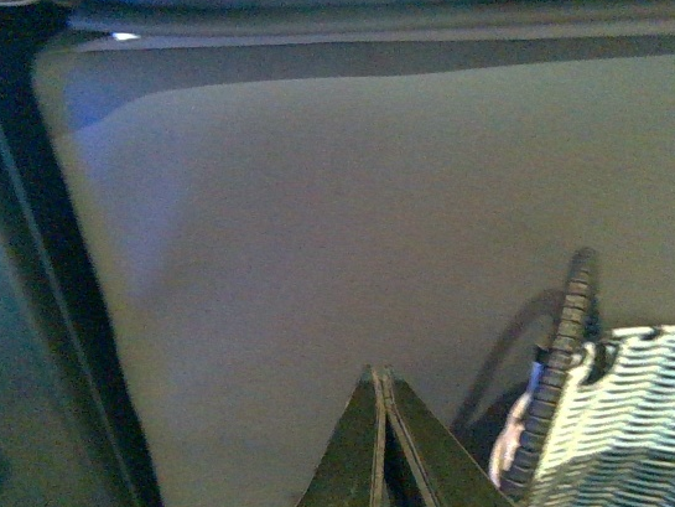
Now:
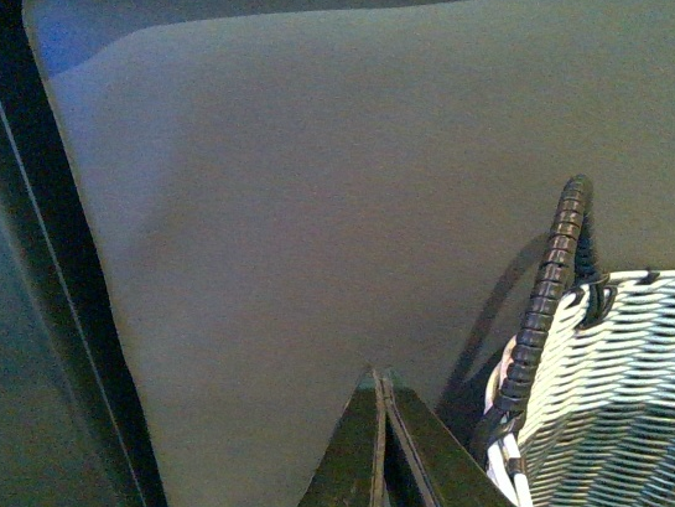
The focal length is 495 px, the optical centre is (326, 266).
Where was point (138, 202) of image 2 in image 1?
[144, 256]
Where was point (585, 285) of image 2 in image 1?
[589, 345]
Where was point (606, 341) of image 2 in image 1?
[608, 392]
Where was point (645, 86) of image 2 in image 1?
[649, 151]
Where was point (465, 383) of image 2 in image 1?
[466, 429]
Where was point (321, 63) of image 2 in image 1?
[326, 128]
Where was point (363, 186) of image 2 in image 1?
[367, 243]
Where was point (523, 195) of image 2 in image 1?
[526, 252]
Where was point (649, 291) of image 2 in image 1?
[653, 346]
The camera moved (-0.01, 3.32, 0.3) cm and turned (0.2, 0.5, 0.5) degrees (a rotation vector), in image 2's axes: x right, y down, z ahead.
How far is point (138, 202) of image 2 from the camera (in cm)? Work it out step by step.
Same point in image 1: (144, 256)
Lens distortion: small
With the camera's turn undone = (144, 256) rotated by (-0.2, -0.5, -0.5) degrees = (139, 259)
Disparity in y = 259 - 202 = 57 px
Pixels from centre = 259 - 266 = -7 px
Depth = (focal length × move down - pixels from centre × move ahead) / disparity = (495 × 3.32 - (-7) × 0.3) / 57 = (1643.4 - (-2.1)) / 57 = 1645.5 / 57 = 28.9 cm
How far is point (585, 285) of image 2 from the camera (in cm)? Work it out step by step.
Same point in image 1: (589, 345)
Lens distortion: small
With the camera's turn undone = (589, 345) rotated by (-0.2, -0.5, -0.5) degrees = (584, 344)
Disparity in y = 344 - 285 = 59 px
Pixels from centre = 344 - 266 = 78 px
Depth = (focal length × move down - pixels from centre × move ahead) / disparity = (495 × 3.32 - 78 × 0.3) / 59 = (1643.4 - 23.4) / 59 = 1620 / 59 = 27.5 cm
